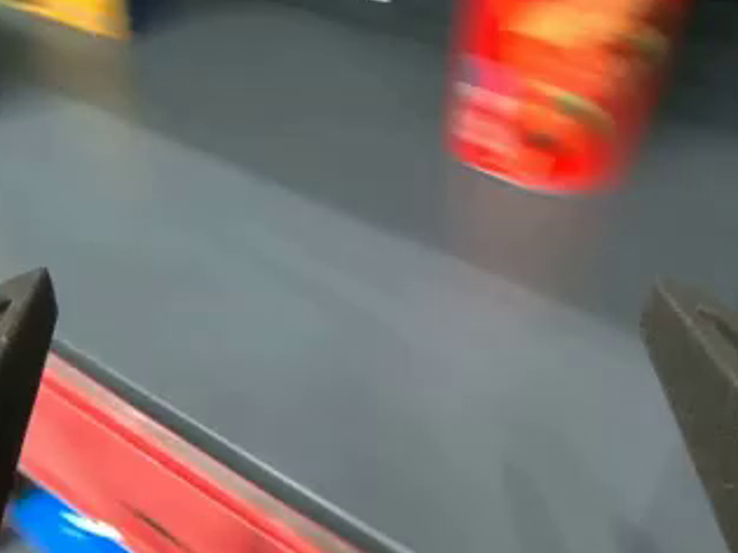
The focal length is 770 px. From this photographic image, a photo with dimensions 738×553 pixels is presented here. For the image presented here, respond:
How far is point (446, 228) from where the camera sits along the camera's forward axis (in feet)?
1.08

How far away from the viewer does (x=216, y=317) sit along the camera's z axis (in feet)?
0.93

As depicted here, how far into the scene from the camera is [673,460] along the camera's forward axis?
0.24 meters

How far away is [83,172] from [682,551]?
28.7 cm

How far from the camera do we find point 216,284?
11.71 inches

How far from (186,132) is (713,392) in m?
0.32

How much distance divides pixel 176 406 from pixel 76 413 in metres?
0.04

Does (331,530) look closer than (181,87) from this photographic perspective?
Yes

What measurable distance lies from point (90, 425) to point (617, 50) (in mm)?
248

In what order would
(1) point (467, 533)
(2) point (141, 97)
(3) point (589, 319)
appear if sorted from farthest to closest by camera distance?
(2) point (141, 97)
(3) point (589, 319)
(1) point (467, 533)

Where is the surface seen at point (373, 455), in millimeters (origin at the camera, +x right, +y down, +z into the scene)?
(2, 56, 240)

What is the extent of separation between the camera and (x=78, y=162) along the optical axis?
35.9cm

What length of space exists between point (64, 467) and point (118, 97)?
0.21 meters

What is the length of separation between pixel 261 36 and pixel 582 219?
0.777 feet

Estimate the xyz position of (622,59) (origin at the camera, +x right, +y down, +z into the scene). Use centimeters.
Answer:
(10.1, -8.6, 32.2)

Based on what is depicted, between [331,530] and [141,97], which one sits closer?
[331,530]

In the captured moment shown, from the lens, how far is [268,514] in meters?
0.23

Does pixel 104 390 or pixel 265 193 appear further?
pixel 265 193

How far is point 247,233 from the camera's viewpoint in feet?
1.06

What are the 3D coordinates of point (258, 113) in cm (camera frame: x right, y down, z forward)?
(-5.7, -8.4, 40.0)

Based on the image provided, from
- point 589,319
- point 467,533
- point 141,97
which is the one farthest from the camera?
point 141,97

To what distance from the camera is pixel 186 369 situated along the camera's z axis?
0.26 meters

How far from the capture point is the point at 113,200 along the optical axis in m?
0.34
